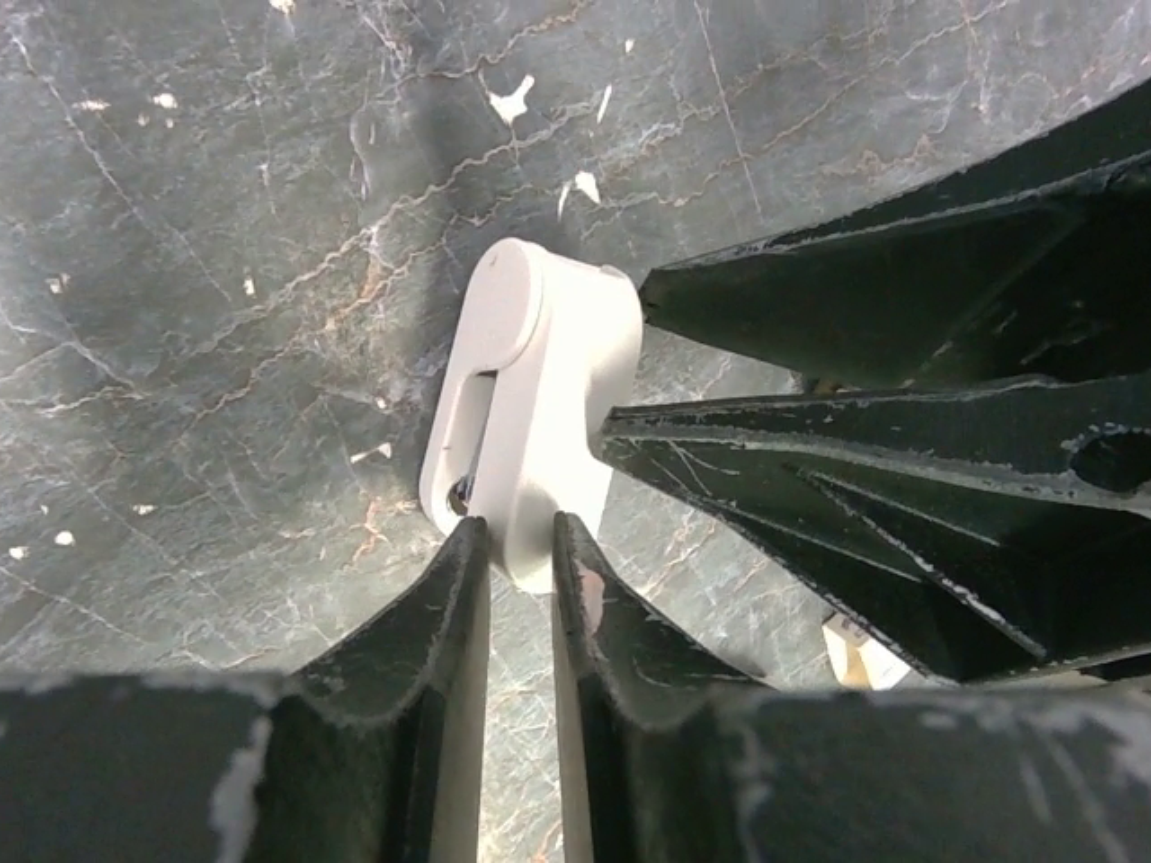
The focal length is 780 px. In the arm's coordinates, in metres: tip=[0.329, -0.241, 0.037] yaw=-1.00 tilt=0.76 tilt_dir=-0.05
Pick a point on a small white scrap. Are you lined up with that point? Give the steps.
Small white scrap: pixel (508, 106)
Spot straight below the gripper: (518, 530)
Offset right in the picture ≈ 0.013 m
Offset up in the picture ≈ 0.079 m
Picture right, in the arm's axes = (cos(yaw), sin(yaw)) = (cos(-1.00), sin(-1.00)) = (0.540, -0.841)
Picture up, in the arm's axes = (-sin(yaw), cos(yaw)) = (0.841, 0.540)
Move = offset right · picture right + offset up · picture up = 0.013 · (0.540, -0.841) + 0.079 · (0.841, 0.540) = (0.073, 0.032) m
New position = tip + move = (0.329, -0.241) + (0.073, 0.032) = (0.402, -0.209) m
Distance to move = √(0.073² + 0.032²) = 0.080 m
Lined up (within 0.02 m)? 0.080 ≥ 0.02, so no
